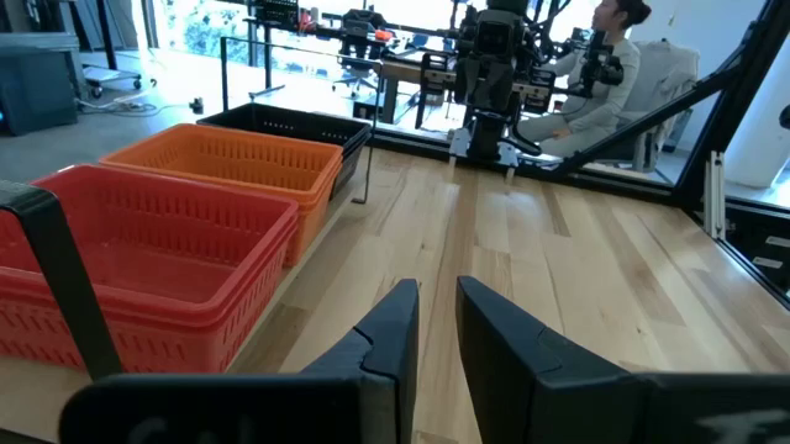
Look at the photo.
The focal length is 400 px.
Is the black basket near (x=256, y=117) leftward or rightward of the gripper? Answer in a sentence.
Answer:
Aligning the TCP with the black basket near (x=256, y=117) requires a shift to the left.
What is the fingertip distance to the red basket near (x=182, y=239)? Answer in a sentence.
Answer:
The separation between the fingertips and the red basket near (x=182, y=239) measures 9.6 inches.
is the gripper right of the orange basket near (x=286, y=167)
Answer:
Yes.
